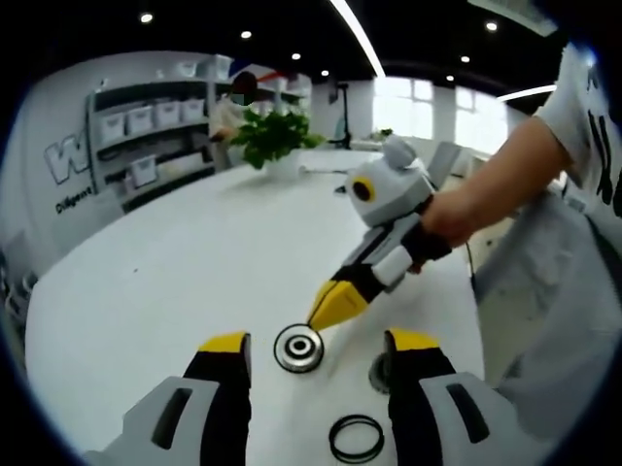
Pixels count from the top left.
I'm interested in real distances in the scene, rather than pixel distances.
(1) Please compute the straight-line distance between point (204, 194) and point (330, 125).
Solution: around 14.7 feet
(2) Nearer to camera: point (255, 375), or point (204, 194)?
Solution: point (255, 375)
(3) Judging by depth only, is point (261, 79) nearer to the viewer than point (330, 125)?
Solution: yes
